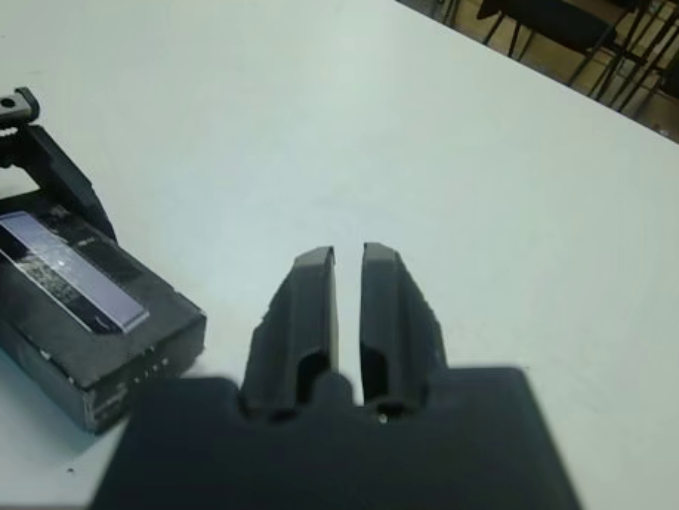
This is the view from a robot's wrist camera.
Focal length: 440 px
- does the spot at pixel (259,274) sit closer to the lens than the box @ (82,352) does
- No.
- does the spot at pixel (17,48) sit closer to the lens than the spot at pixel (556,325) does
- No.
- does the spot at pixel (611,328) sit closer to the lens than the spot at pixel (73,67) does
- Yes.
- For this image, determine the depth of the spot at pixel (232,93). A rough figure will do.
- About 38 cm.
